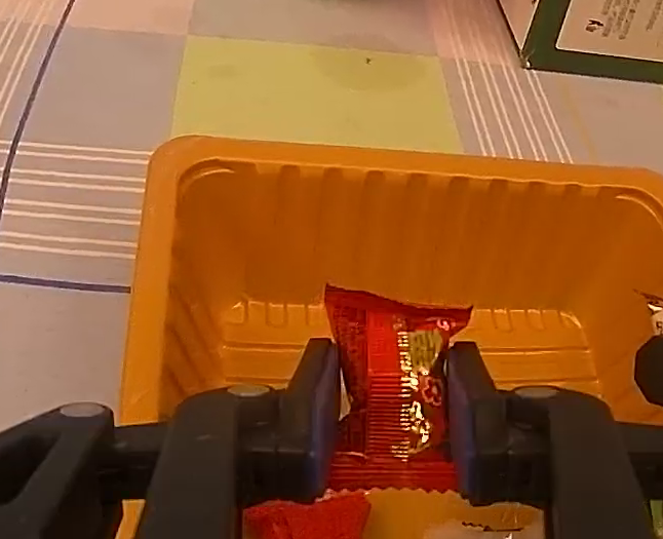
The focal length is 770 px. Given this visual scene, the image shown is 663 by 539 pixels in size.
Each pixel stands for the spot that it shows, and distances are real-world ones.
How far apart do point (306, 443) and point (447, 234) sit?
8.33 inches

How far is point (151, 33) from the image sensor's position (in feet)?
1.366

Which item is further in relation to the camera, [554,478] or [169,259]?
[169,259]

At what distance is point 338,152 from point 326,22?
19.2 cm

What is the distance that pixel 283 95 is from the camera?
39.8cm

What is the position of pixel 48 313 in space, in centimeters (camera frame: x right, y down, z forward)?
(-11.5, 2.0, 29.9)

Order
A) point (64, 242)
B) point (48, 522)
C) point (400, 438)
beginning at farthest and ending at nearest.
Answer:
point (64, 242) > point (400, 438) > point (48, 522)

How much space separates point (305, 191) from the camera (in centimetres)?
28.4

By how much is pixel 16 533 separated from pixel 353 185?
227 millimetres

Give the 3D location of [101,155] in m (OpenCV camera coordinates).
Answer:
(-0.111, -0.052, 0.353)

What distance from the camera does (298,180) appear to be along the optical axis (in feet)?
0.921

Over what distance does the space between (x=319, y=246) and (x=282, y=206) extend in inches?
0.94

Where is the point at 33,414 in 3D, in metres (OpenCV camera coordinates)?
(-0.113, 0.057, 0.272)

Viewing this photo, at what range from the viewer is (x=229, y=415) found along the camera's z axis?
0.318 ft

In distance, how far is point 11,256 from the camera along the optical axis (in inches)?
12.28

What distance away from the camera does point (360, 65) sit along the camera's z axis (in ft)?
1.383

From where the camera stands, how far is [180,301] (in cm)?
25.0

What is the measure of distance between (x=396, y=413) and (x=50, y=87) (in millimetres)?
307

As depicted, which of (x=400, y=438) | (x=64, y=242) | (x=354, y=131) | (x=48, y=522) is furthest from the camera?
(x=354, y=131)

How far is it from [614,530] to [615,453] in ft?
0.056

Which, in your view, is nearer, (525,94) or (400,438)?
(400,438)

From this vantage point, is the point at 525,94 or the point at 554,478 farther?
the point at 525,94

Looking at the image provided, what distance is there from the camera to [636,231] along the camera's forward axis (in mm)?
303
